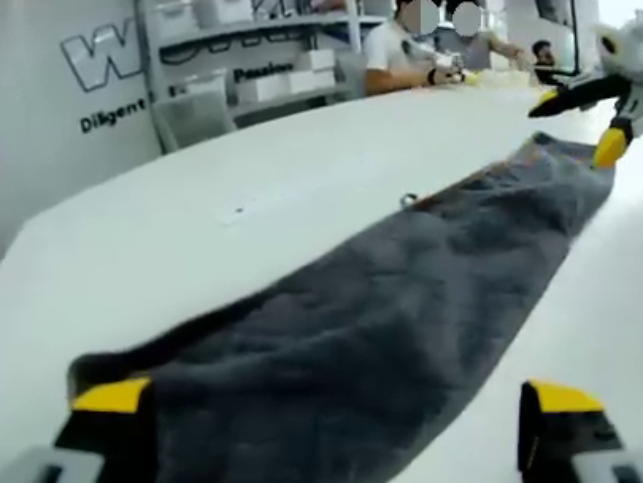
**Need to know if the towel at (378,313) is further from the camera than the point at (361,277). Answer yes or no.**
No

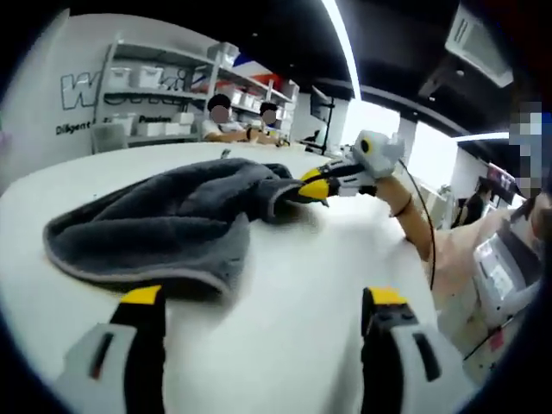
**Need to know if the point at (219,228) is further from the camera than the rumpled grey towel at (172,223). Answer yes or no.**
Yes

